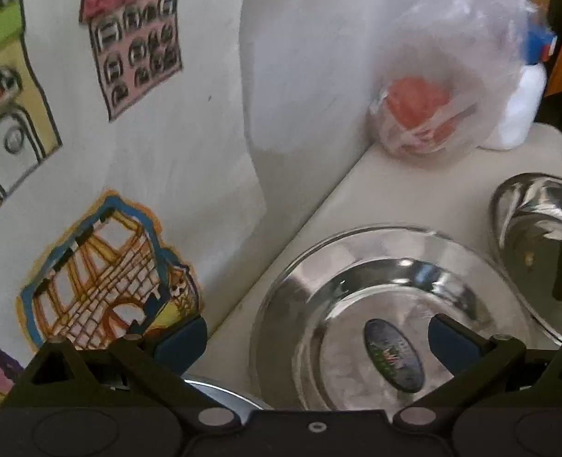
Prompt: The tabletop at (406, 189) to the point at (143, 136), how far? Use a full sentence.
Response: In the real scene, the tabletop at (406, 189) and the point at (143, 136) are separated by 8.6 inches, point to point.

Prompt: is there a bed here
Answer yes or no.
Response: no

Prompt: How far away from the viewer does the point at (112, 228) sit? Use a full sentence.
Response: Looking through the camera, the point at (112, 228) is about 4.7 inches away.

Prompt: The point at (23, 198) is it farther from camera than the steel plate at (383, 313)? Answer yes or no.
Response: no

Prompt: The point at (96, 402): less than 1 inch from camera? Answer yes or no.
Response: no

